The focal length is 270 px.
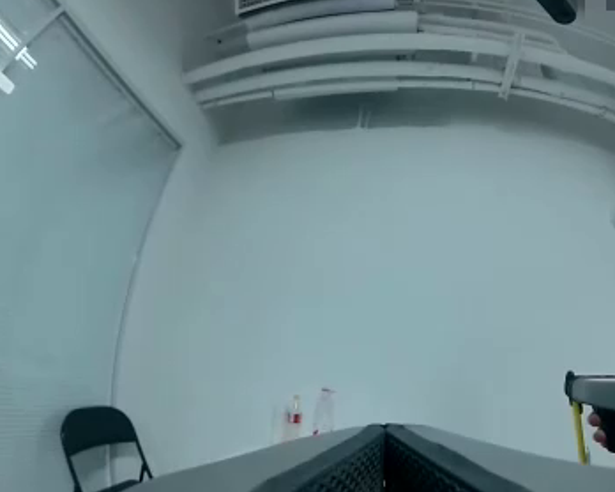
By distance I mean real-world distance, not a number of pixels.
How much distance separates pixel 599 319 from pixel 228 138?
2.790 meters

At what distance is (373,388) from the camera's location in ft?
3.460

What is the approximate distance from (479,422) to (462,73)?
189.1 cm

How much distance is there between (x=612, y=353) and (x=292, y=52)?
95.80 inches

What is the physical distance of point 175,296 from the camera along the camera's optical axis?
5.476ft

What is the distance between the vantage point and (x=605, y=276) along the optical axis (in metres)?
0.852

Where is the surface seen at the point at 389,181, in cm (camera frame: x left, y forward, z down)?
(-46.6, 152.4, -39.2)

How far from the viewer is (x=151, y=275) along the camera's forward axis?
63.48 inches

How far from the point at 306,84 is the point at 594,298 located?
213.0cm

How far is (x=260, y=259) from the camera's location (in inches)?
61.66

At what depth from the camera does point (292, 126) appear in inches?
79.89

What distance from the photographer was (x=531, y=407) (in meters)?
0.757

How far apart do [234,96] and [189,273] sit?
4.069 ft

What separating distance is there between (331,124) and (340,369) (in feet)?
5.353

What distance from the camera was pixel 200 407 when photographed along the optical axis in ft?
4.261

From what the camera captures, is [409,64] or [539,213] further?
[409,64]

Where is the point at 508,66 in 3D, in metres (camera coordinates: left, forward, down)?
(-1.022, 1.117, -1.077)

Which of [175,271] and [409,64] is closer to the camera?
[409,64]

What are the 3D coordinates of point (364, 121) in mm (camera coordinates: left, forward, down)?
(-368, 1827, -893)

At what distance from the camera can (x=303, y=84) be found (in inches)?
67.38
